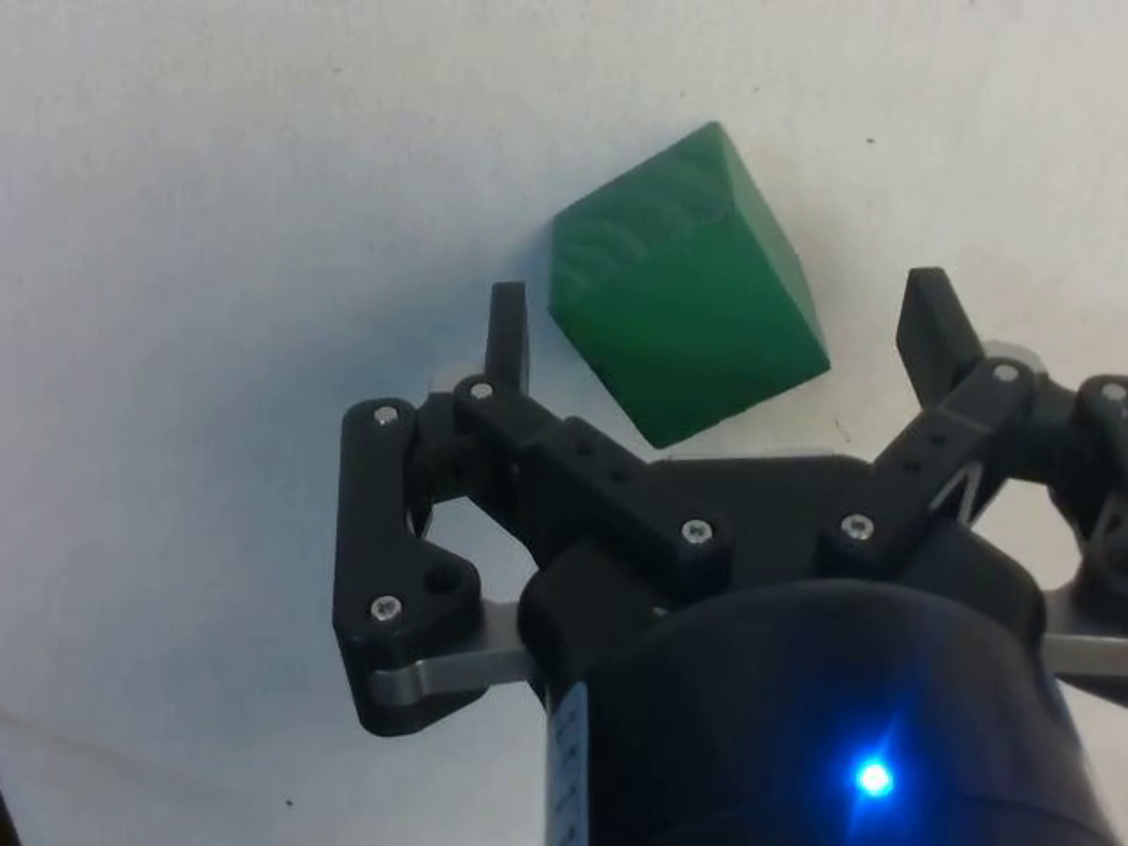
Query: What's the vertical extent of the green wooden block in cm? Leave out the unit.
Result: 5.1
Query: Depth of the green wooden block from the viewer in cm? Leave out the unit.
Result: 24.0
